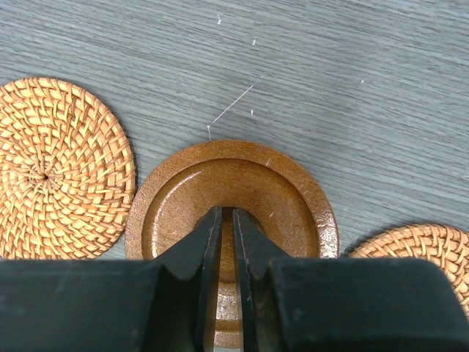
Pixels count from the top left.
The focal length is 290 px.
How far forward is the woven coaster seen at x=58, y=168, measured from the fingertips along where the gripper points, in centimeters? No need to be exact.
2
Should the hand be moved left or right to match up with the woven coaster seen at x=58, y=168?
left
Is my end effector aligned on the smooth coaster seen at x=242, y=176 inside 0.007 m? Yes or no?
no
